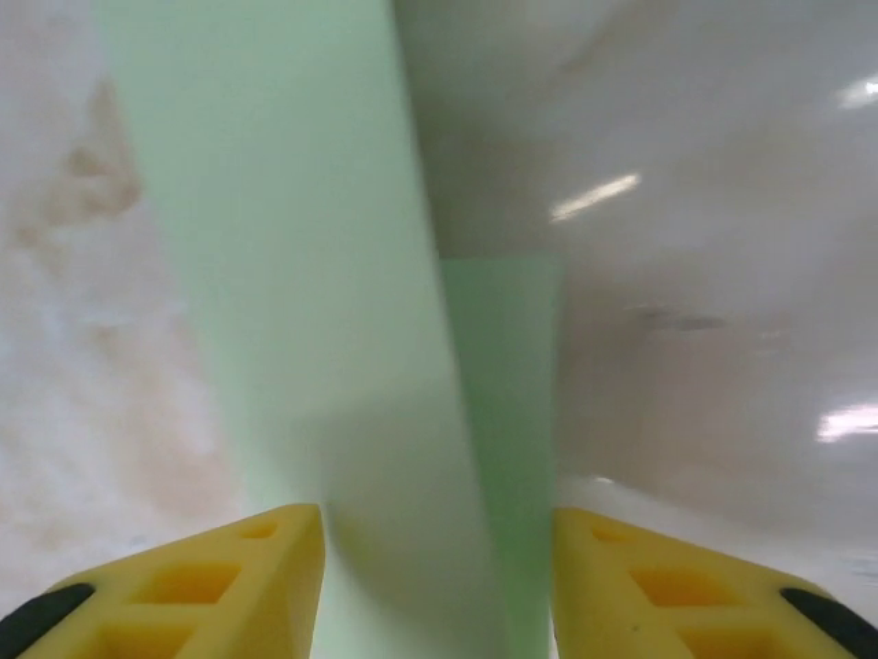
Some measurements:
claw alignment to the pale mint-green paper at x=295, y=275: left: 24 millimetres; up: 40 millimetres
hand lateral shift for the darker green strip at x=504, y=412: right: 13 millimetres
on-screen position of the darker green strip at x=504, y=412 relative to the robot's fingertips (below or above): above
